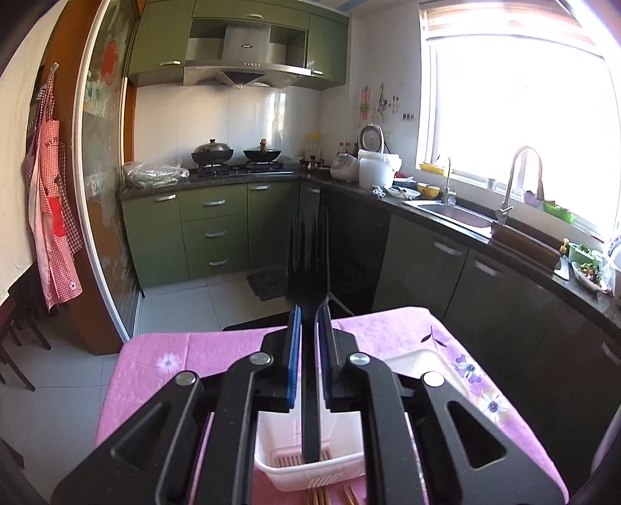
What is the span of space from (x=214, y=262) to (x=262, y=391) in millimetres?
1737

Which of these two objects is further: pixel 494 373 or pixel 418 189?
pixel 418 189

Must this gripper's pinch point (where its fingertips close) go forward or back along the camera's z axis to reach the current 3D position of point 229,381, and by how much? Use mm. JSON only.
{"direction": "back", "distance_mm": 63}

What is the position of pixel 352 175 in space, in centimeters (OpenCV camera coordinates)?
(27.4, -48.6, 139.0)

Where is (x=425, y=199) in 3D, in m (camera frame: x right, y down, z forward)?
(0.636, -0.298, 1.155)

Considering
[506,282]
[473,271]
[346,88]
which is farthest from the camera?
[346,88]

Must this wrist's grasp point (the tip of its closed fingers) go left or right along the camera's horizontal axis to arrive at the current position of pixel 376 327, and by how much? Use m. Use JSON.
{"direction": "right", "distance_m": 0.125}

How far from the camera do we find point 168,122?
4.881ft

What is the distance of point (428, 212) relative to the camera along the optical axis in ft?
2.974

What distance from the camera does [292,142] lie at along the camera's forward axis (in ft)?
6.939

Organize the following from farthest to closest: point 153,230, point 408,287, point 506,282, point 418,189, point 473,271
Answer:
point 153,230
point 418,189
point 408,287
point 473,271
point 506,282

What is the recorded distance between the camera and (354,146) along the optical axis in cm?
182.4

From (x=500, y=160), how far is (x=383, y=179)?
2.520 ft

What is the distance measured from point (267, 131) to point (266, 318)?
5.277ft

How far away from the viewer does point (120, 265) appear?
1106 mm

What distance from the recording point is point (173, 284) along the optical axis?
159.3 centimetres

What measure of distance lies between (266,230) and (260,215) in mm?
129

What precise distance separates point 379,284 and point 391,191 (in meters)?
0.484

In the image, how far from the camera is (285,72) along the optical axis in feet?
4.556

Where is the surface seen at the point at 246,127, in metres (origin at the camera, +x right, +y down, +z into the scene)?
(-0.538, -1.122, 1.842)

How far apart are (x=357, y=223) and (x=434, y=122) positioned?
3.220 feet

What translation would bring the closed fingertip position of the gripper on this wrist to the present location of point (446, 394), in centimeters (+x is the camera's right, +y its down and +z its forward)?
(4.3, 0.8, -7.6)

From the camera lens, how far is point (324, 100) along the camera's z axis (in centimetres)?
199.0

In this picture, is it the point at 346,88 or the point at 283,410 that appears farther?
the point at 346,88

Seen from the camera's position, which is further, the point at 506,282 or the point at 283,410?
the point at 506,282

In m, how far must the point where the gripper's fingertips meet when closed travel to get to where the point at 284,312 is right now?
1.464

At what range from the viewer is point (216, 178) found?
4.810ft
